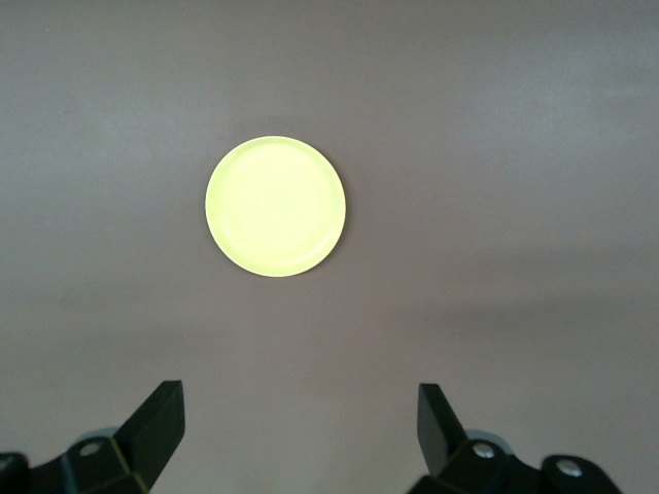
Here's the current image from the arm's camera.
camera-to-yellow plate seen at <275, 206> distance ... 533 millimetres.
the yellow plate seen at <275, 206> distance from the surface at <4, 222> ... 384 millimetres.
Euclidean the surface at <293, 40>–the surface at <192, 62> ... 134 millimetres.
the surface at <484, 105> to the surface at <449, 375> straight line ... 372 millimetres.
